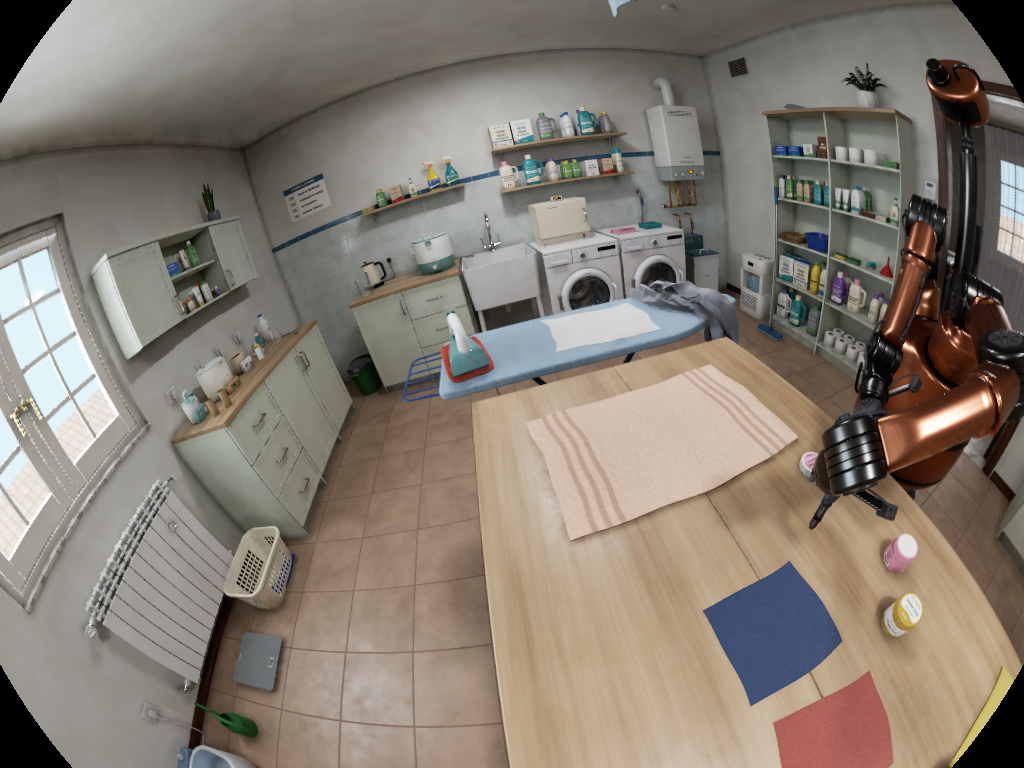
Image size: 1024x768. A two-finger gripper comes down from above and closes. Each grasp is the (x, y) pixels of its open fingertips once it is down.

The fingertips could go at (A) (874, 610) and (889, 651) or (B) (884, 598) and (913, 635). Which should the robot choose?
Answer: B

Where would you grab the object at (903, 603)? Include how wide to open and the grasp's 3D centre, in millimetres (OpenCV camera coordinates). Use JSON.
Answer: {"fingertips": [[890, 598], [907, 638]], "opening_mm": 76, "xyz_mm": [552, 334, 189]}

